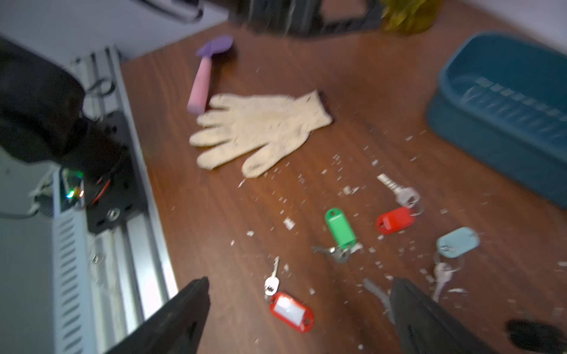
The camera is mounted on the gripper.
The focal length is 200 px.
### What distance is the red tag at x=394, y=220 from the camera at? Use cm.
23.8 centimetres

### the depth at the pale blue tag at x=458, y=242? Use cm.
22.8 centimetres

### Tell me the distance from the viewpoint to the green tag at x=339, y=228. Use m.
0.243 metres

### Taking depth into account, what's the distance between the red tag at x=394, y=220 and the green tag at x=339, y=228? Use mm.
66 millimetres

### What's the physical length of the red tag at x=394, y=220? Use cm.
4.4 centimetres

